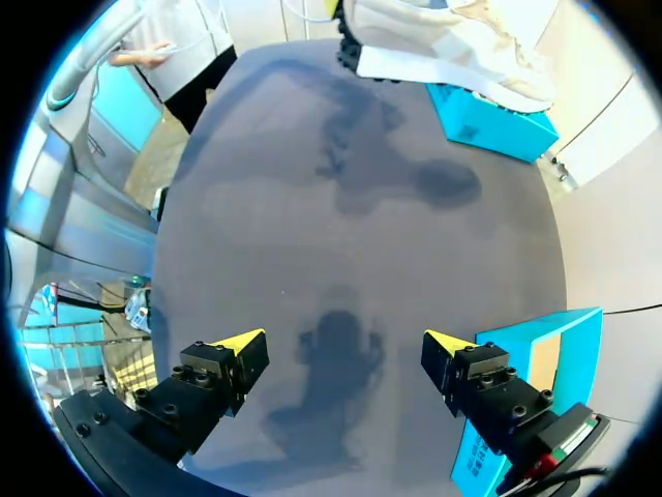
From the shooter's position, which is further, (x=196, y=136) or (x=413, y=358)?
(x=196, y=136)

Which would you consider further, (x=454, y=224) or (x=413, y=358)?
(x=454, y=224)

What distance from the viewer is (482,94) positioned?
142 millimetres

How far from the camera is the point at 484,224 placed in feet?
1.189

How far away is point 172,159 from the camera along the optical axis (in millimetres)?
1278

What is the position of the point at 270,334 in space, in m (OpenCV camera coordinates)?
(-0.119, 0.127, 0.317)

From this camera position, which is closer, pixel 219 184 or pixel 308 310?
pixel 308 310

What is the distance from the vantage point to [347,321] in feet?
1.062

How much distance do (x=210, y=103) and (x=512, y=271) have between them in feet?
2.918

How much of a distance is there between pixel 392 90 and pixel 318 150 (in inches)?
11.35

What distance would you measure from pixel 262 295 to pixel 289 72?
61.4 centimetres

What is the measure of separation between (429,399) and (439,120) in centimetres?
59.0

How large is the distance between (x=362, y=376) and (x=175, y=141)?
2243 mm

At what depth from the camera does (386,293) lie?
13.14 inches

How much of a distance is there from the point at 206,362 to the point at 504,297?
0.450 meters

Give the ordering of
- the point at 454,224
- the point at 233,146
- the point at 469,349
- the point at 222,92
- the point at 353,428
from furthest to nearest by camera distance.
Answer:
the point at 222,92
the point at 233,146
the point at 454,224
the point at 353,428
the point at 469,349

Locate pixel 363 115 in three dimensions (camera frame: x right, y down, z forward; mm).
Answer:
(41, -310, 413)

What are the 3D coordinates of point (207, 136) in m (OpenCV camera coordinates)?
(-0.345, -0.297, 0.404)

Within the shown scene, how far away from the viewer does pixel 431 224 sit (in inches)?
14.15

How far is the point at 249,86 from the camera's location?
0.448m

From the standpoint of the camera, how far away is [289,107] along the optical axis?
1.376 ft

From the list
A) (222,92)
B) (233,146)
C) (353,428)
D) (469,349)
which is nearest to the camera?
(469,349)

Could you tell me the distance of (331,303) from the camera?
32.9cm
